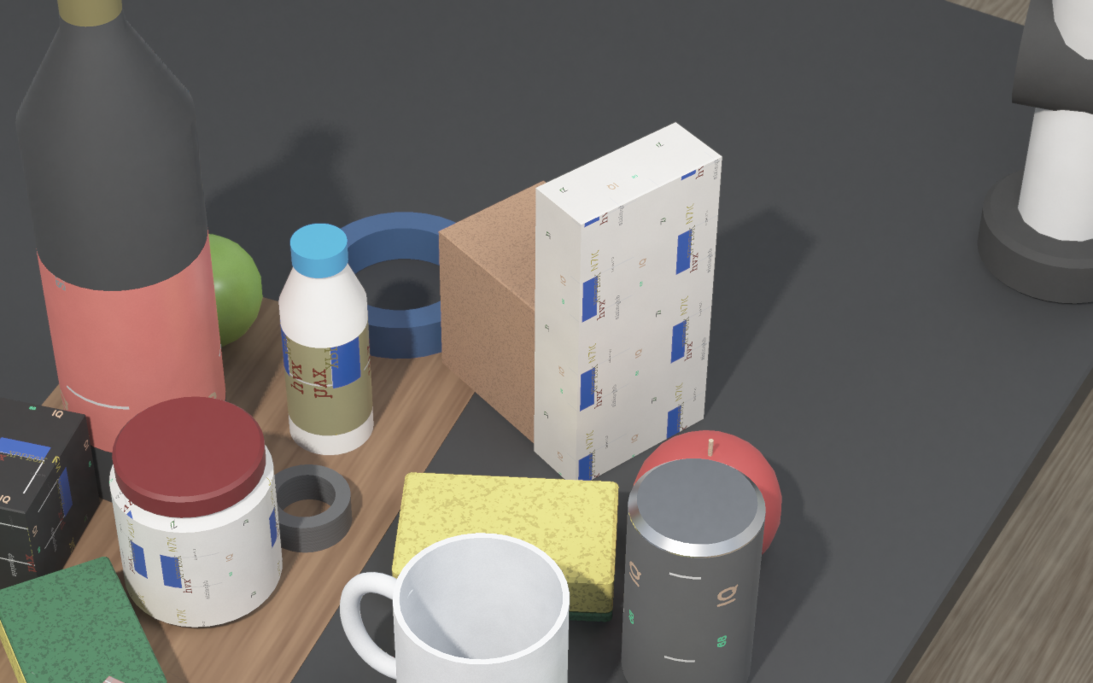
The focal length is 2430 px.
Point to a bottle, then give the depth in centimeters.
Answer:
[325, 345], 130.3 centimeters

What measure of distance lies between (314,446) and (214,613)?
14.0cm

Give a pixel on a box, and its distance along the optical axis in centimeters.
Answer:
[623, 301], 127.3 centimeters

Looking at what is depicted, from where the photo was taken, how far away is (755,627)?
4.152 feet

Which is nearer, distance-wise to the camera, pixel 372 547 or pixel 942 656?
pixel 372 547

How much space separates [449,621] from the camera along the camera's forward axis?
3.963ft

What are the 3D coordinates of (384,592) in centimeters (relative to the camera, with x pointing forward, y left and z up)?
(116.8, 7.8, -12.1)

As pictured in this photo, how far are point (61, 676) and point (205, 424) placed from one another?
14.5 centimetres

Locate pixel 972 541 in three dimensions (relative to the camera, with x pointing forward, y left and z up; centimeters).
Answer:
(131.3, -23.0, -10.8)

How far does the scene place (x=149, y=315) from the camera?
1.24 metres

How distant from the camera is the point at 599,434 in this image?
132.5 cm

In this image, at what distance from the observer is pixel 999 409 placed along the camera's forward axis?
1.39m

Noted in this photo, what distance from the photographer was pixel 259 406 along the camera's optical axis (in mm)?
1386

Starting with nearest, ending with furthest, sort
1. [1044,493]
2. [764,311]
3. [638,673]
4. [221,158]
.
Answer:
[638,673]
[764,311]
[221,158]
[1044,493]

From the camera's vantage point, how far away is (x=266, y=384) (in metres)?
1.40

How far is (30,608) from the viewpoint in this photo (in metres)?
1.22

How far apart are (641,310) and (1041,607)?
111.4 cm

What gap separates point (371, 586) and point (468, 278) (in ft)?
0.77

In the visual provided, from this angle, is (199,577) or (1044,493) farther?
(1044,493)
